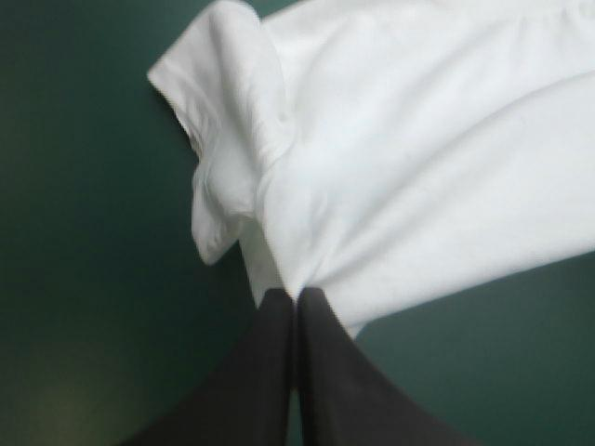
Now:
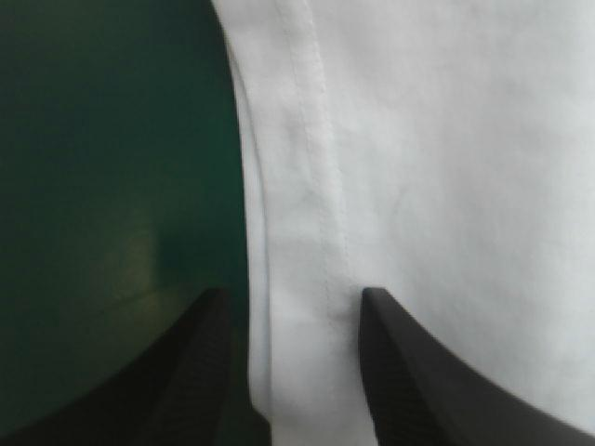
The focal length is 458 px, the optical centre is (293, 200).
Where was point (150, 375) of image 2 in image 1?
on the gripper
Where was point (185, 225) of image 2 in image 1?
[156, 299]
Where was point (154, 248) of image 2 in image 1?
[141, 311]
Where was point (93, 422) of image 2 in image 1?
on the gripper
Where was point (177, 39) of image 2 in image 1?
[158, 220]
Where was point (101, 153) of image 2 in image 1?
[120, 268]
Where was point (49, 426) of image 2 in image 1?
on the gripper
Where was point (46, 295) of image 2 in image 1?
[86, 336]
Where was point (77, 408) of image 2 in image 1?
on the gripper
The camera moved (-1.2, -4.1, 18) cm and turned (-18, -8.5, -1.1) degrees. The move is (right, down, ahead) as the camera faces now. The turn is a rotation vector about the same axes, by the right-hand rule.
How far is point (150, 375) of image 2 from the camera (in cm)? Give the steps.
In image 1: it moves with the camera, so can't triangulate
Depth: about 7.7 cm
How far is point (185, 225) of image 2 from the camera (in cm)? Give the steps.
In image 1: (156, 299)
Lens distortion: small
With the camera's turn undone = (156, 299) rotated by (18, 8.5, 1.1) degrees = (229, 151)
Shift in y = 151 - 225 = -74 px
Pixels from centre = 151 - 200 = -49 px
Depth = (focal length * move down - pixels from centre * move ahead) / shift = (458 * (-4.1) - (-49) * 18) / (-74) = (-1877.8 - (-882)) / (-74) = -995.8 / (-74) = 13.5 cm
